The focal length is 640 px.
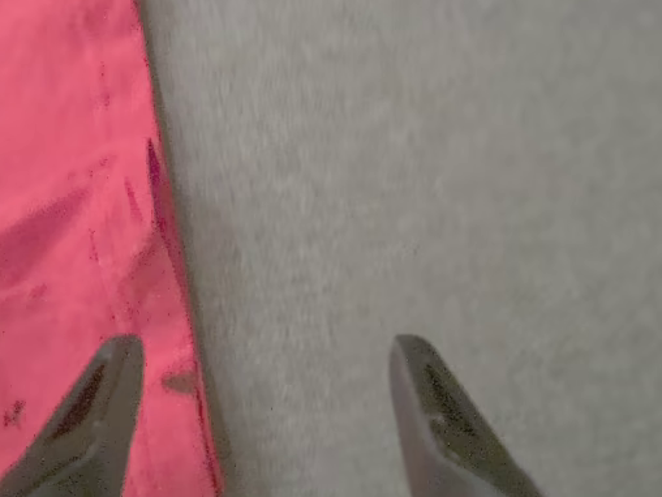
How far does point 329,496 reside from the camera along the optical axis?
13.2 cm

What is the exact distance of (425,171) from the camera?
0.148m

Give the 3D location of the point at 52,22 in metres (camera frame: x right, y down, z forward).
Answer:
(-0.072, -0.058, 0.164)

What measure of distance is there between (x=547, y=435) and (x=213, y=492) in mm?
69

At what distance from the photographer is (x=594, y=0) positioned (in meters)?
0.159

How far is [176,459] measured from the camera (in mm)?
130

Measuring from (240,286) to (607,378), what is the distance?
0.255 feet

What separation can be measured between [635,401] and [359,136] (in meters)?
0.080

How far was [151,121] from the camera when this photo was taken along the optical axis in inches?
6.05

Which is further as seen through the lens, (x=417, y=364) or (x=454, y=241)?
(x=454, y=241)

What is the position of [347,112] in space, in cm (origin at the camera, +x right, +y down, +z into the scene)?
(0.3, -3.1, 15.4)

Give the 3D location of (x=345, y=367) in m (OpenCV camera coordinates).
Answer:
(0.003, 0.026, 0.138)

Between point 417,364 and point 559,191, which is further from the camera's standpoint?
point 559,191

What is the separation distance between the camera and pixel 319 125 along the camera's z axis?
6.05 inches

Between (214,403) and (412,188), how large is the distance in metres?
0.065

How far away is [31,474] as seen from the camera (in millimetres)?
74

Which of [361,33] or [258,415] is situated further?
[361,33]

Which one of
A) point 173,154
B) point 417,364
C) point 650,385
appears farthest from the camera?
point 173,154

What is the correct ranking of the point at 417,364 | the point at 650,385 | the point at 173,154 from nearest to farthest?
the point at 417,364 < the point at 650,385 < the point at 173,154

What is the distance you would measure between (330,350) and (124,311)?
0.046 meters

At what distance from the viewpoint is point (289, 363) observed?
0.456ft

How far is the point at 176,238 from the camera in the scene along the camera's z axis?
0.480 feet

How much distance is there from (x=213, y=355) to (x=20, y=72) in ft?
0.296
